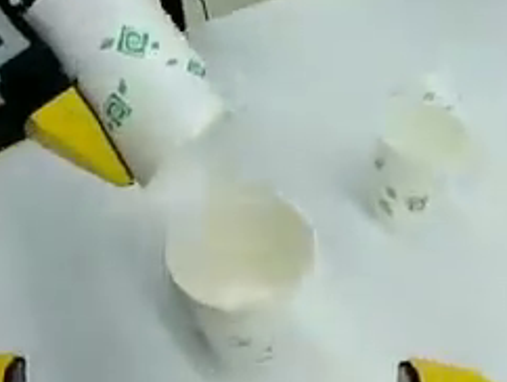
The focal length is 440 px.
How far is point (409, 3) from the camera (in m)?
0.681
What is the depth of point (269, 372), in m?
0.251
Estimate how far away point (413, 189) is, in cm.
28.9
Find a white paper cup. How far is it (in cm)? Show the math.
Location: (239, 252)
Opposite edges: (186, 301), (313, 232)
Apparent span = sqrt((313 - 186)^2 + (301 - 232)^2) = 145 px
Physical span ≈ 6.8 cm
Distance from the camera = focal length * physical span / apparent span = 440 * 6.8 / 145 = 20.6 cm
